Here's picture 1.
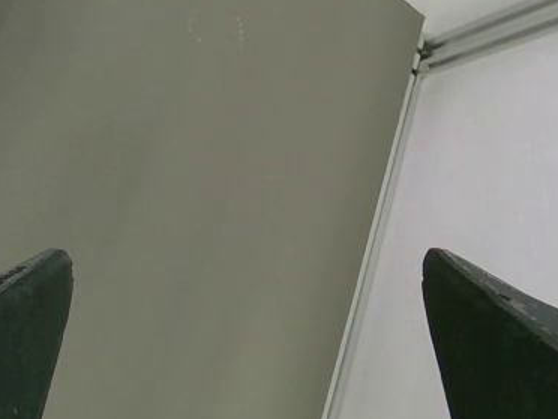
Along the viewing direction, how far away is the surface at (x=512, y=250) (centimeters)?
About 52.7 cm
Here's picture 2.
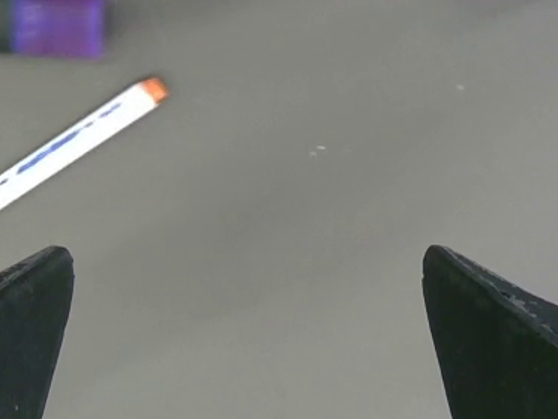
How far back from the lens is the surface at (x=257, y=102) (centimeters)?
About 28.0 cm
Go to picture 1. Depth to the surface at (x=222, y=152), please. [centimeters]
About 50.6 cm
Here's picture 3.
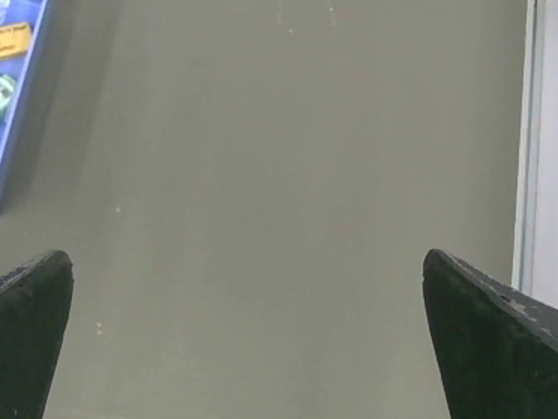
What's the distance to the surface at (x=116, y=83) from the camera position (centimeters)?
About 44.9 cm
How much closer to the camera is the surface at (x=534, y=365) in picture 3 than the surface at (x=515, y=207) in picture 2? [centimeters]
28.6 cm
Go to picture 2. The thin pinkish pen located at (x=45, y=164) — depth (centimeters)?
About 24.9 cm
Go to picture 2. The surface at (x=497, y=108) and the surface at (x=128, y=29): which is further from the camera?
The surface at (x=497, y=108)
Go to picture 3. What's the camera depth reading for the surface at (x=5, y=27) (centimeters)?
About 41.3 cm
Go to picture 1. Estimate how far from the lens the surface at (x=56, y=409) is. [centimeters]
About 40.9 cm
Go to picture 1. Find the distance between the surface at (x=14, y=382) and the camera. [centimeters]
About 11.2 cm
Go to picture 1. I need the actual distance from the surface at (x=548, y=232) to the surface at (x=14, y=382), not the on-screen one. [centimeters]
About 48.4 cm
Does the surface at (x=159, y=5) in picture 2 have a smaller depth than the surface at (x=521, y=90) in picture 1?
Yes
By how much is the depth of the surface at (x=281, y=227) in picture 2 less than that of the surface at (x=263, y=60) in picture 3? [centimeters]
16.8 cm
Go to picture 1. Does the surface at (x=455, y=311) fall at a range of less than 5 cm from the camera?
No
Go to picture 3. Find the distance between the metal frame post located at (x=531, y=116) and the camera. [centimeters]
About 59.0 cm
